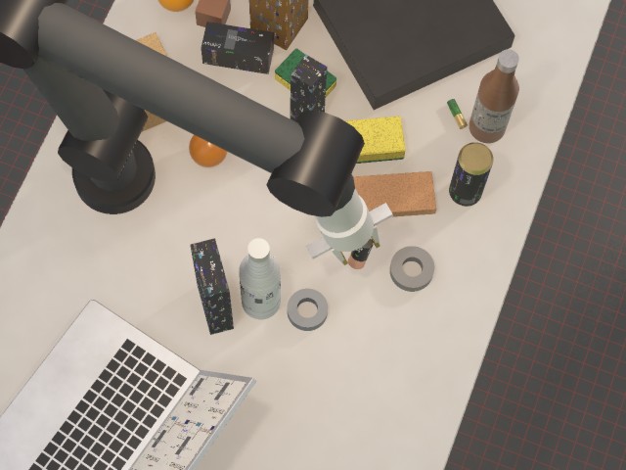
Q1. What's the distance from my viewpoint to the spot at (268, 157) in m?
A1. 1.81 metres

Q2. Along the viewing direction, how far away is the box @ (238, 47) in m?
A2. 2.24 metres

Q3. Please verify whether the lens is less than 4.9 metres from the battery @ (360, 256).
A3. Yep

Q4. Order the spot at (585, 101) and the laptop @ (115, 403) by distance to the camera: which is closest?
A4. The laptop @ (115, 403)

Q5. Estimate depth: the spot at (193, 29). (Unit: m)
A5. 2.32 metres

Q6. Camera-to-spot at (437, 67) range in m?
A6. 2.25 metres

Q7. i need the depth for the spot at (514, 97)
(Unit: m)
A7. 2.12 metres

Q8. Judge whether the spot at (139, 339) lies more than 3.4 metres away from the camera.
A8. Nope

